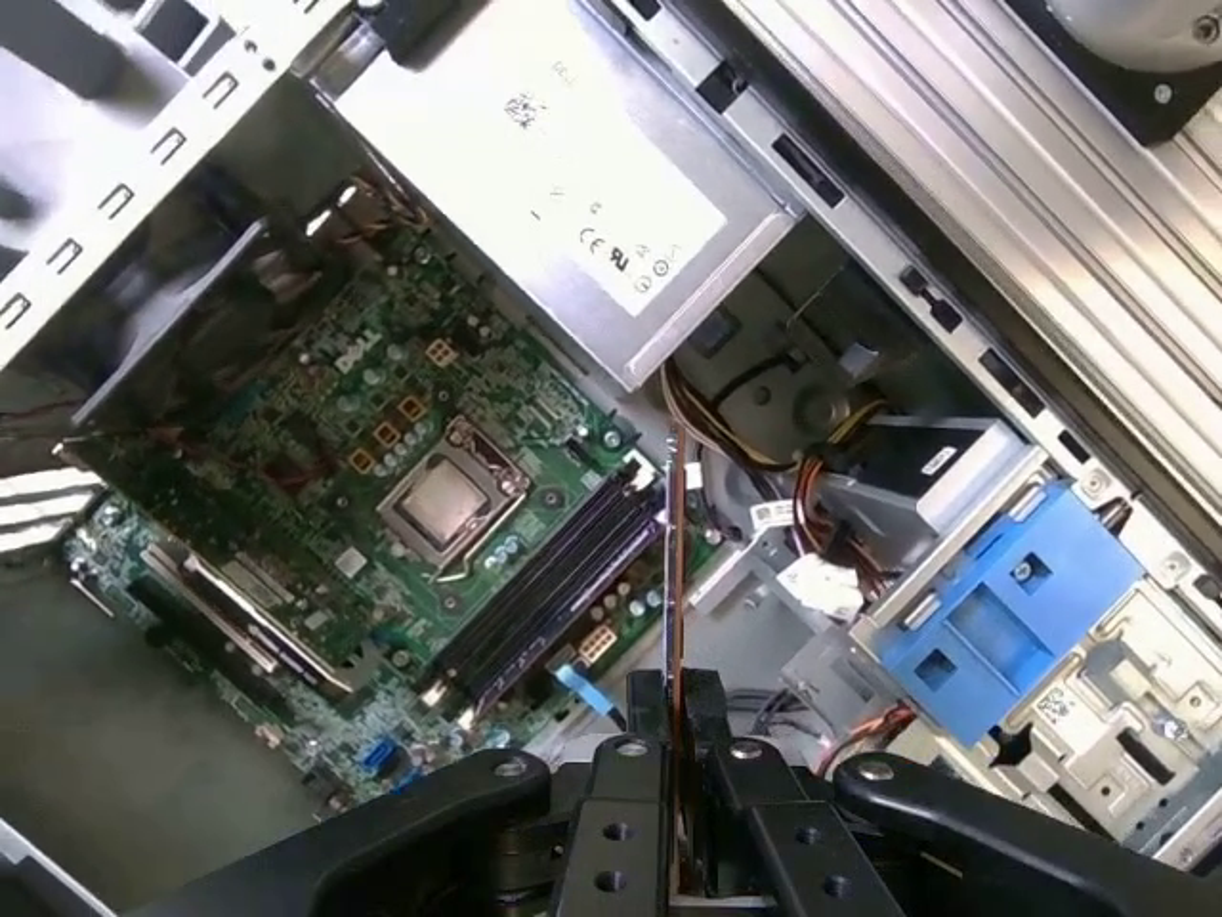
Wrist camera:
Prompt: Longest side of the processor socket — how long?
A. 32 mm B. 7 mm C. 69 mm D. 15 mm
Response: C

Prompt: Longest side of the blue drive bracket located at [1037, 581] — how long?
A. 81 mm B. 49 mm
Response: A

Prompt: Would you mind estimating how wide the processor socket is?
A. 101 mm B. 24 mm C. 49 mm
Response: C

Prompt: What's the minimum gripper opening that fits around the blue drive bracket located at [1037, 581]?
A. 25 mm B. 45 mm C. 7 mm D. 14 mm
Response: B

